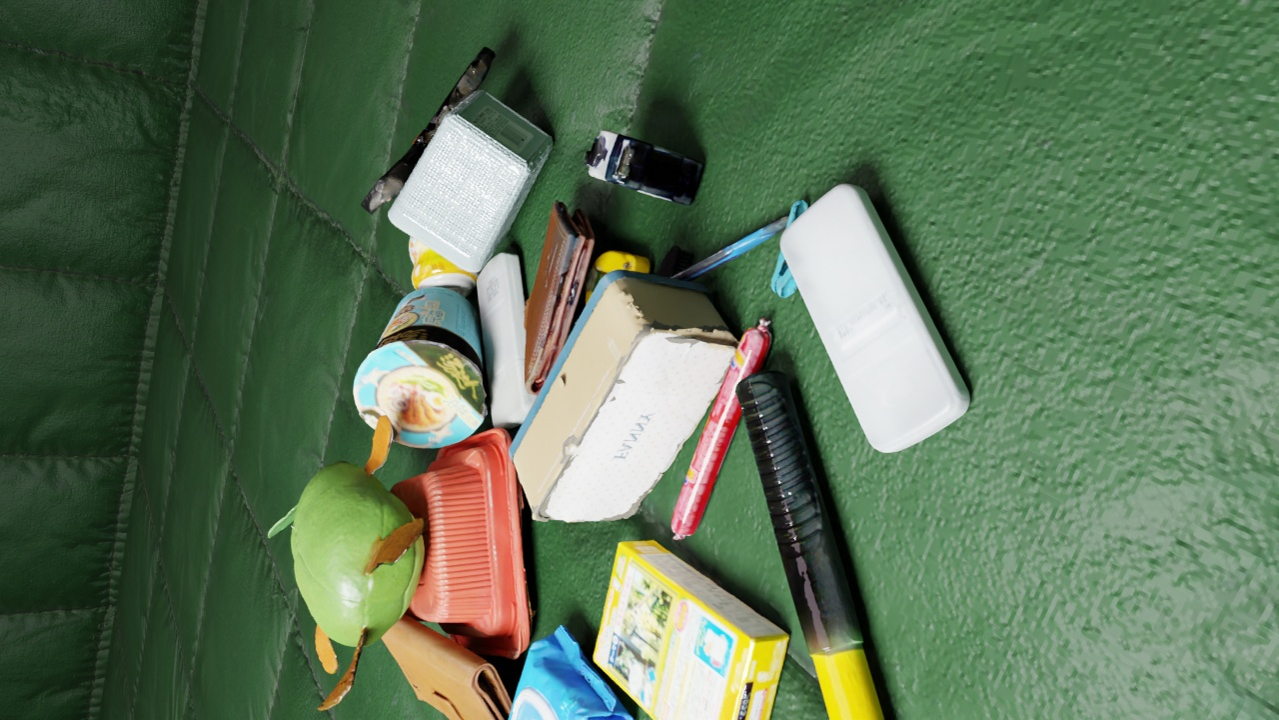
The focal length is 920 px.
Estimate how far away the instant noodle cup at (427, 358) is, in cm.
80.3
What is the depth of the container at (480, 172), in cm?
76.4
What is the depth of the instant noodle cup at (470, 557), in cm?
77.8
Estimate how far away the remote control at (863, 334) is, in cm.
46.3
